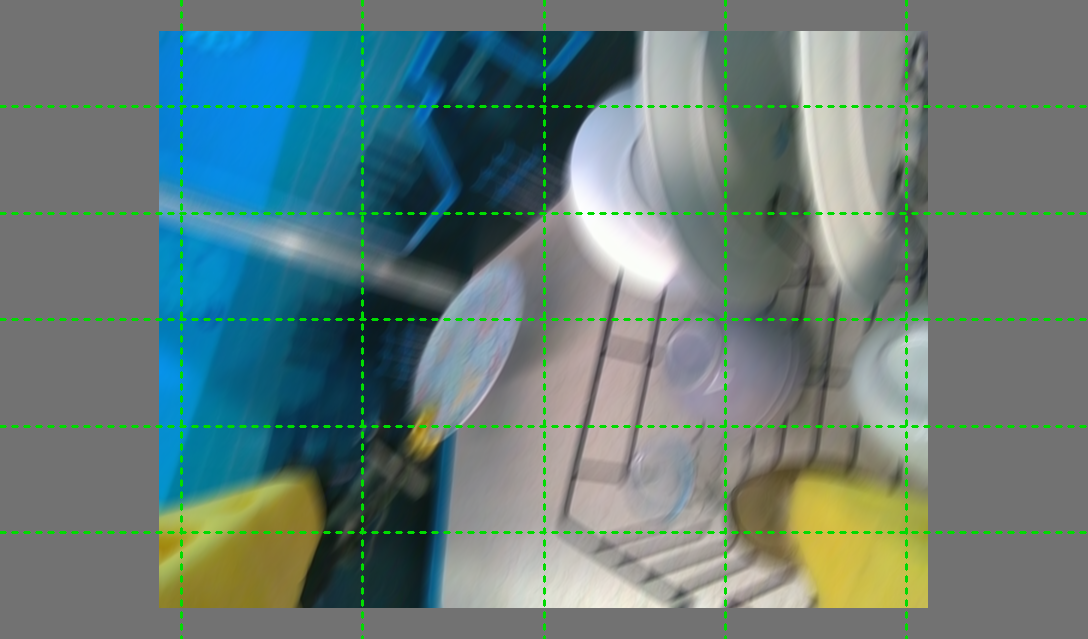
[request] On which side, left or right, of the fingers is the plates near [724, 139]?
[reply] Hmm, right.
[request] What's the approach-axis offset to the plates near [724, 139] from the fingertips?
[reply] Roughly 241 mm.
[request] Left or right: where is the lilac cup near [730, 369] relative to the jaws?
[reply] Right.
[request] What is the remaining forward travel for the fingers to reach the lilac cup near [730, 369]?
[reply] I'd say 222 mm.
